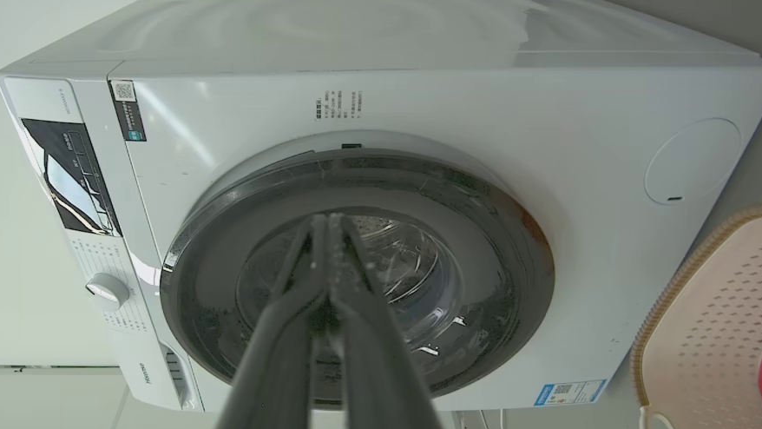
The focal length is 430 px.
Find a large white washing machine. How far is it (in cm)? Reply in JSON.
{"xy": [518, 127], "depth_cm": 46.3}
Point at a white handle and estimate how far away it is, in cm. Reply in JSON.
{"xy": [649, 413], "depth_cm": 48.2}
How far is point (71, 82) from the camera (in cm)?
43.2
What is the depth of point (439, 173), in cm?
42.2
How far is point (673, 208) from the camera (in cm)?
53.7
